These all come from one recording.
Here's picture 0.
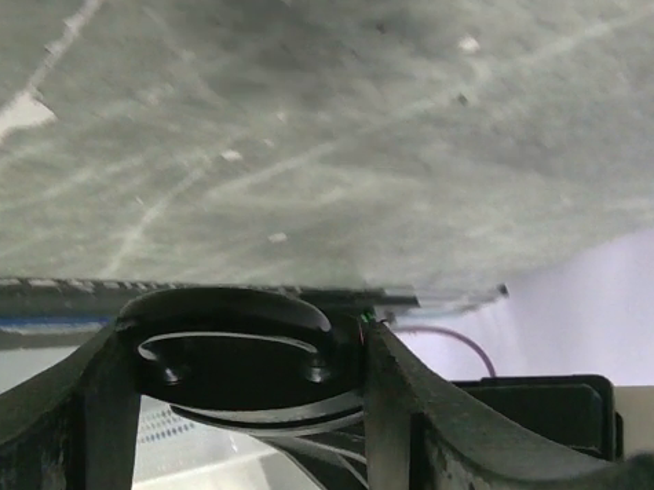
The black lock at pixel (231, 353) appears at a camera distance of 136 millimeters.
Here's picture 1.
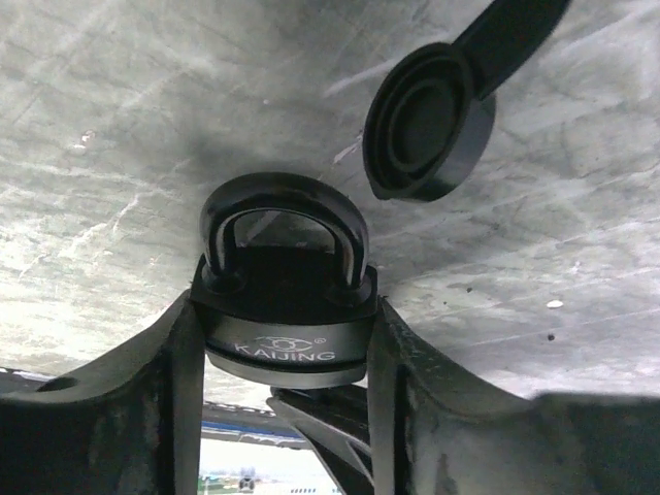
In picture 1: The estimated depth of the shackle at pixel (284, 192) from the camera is 102 millimeters.
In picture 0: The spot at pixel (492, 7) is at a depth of 193 millimeters.
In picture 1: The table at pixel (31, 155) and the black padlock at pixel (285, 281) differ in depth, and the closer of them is the table.
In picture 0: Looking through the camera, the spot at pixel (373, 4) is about 175 millimeters away.
